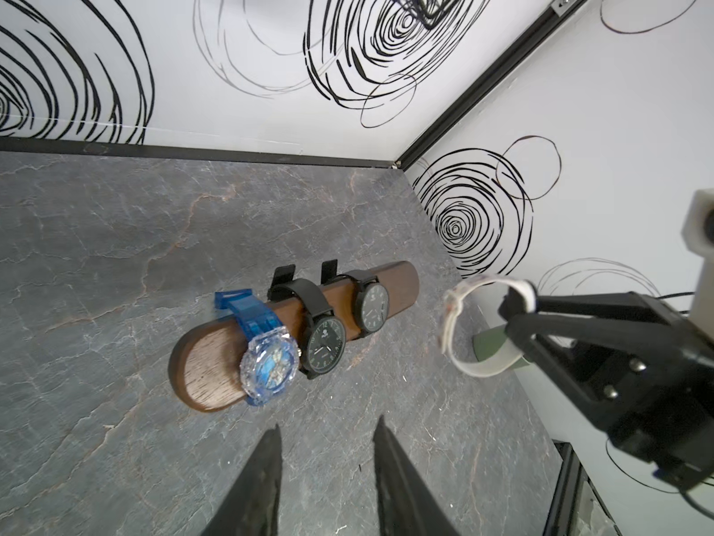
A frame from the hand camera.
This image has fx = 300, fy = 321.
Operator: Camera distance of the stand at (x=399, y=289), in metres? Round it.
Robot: Around 0.30 metres
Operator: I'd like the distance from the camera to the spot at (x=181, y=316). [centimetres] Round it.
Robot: Around 30 centimetres
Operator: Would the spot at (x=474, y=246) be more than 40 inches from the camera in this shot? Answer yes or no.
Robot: No
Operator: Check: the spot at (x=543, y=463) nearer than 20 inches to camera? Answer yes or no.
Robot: No
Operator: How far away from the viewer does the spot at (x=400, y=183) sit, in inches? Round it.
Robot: Around 29 inches
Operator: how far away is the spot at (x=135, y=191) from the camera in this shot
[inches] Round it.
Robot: Around 13 inches
